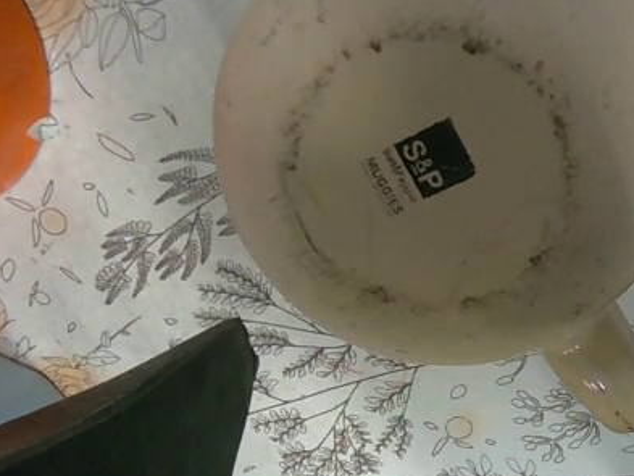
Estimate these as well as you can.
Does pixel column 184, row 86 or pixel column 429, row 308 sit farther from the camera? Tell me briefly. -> I think pixel column 184, row 86.
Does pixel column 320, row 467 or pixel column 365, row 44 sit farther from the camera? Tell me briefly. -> I think pixel column 320, row 467.
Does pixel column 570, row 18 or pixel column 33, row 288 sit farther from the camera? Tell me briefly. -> I think pixel column 33, row 288.
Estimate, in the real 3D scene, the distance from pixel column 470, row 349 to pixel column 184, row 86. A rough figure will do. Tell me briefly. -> The distance is about 129 mm.
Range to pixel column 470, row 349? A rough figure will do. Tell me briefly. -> About 130 mm from the camera.
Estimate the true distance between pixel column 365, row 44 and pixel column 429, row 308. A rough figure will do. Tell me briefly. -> approx 47 mm
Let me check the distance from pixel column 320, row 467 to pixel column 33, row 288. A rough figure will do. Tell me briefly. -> Around 114 mm.
